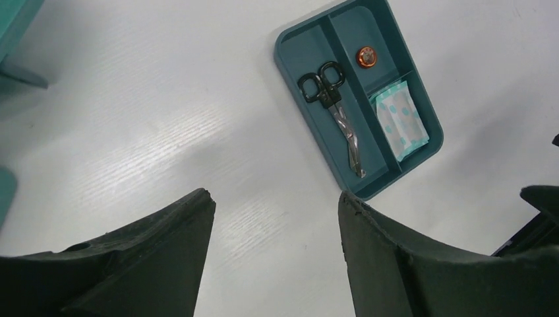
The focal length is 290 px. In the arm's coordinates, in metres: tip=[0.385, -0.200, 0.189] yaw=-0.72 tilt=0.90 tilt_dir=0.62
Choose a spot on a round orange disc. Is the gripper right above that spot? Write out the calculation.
Round orange disc: pixel (366, 54)
Where the gripper would land: (236, 172)
Gap right in the image ~ 0.157 m
Gap up in the image ~ 0.144 m
Image right, in the arm's axes = (cos(yaw), sin(yaw)) = (cos(-0.72), sin(-0.72)) = (0.752, -0.659)
Image up, in the arm's axes = (-sin(yaw), cos(yaw)) = (0.659, 0.752)
Move = gap right * image right + gap up * image up = 0.157 * (0.752, -0.659) + 0.144 * (0.659, 0.752) = (0.213, 0.005) m
Goal = tip + move = (0.385, -0.200) + (0.213, 0.005) = (0.598, -0.195) m
Length of the move = sqrt(0.213**2 + 0.005**2) = 0.213 m
Lined up (within 0.02 m)? 0.213 >= 0.02, so no
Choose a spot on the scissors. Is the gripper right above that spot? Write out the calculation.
Scissors: pixel (329, 96)
Where the gripper would land: (236, 172)
Gap right in the image ~ 0.109 m
Gap up in the image ~ 0.091 m
Image right, in the arm's axes = (cos(yaw), sin(yaw)) = (cos(-0.72), sin(-0.72)) = (0.752, -0.659)
Image up, in the arm's axes = (-sin(yaw), cos(yaw)) = (0.659, 0.752)
Move = gap right * image right + gap up * image up = 0.109 * (0.752, -0.659) + 0.091 * (0.659, 0.752) = (0.142, -0.003) m
Goal = tip + move = (0.385, -0.200) + (0.142, -0.003) = (0.527, -0.203) m
Length of the move = sqrt(0.142**2 + (-0.003)**2) = 0.142 m
Lined up (within 0.02 m)? 0.142 >= 0.02, so no
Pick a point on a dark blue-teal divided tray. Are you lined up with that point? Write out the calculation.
Dark blue-teal divided tray: pixel (356, 26)
Where the gripper would land: (236, 172)
Gap right in the image ~ 0.146 m
Gap up in the image ~ 0.180 m
Image right, in the arm's axes = (cos(yaw), sin(yaw)) = (cos(-0.72), sin(-0.72)) = (0.752, -0.659)
Image up, in the arm's axes = (-sin(yaw), cos(yaw)) = (0.659, 0.752)
Move = gap right * image right + gap up * image up = 0.146 * (0.752, -0.659) + 0.180 * (0.659, 0.752) = (0.228, 0.039) m
Goal = tip + move = (0.385, -0.200) + (0.228, 0.039) = (0.613, -0.161) m
Length of the move = sqrt(0.228**2 + 0.039**2) = 0.231 m
Lined up (within 0.02 m)? 0.231 >= 0.02, so no
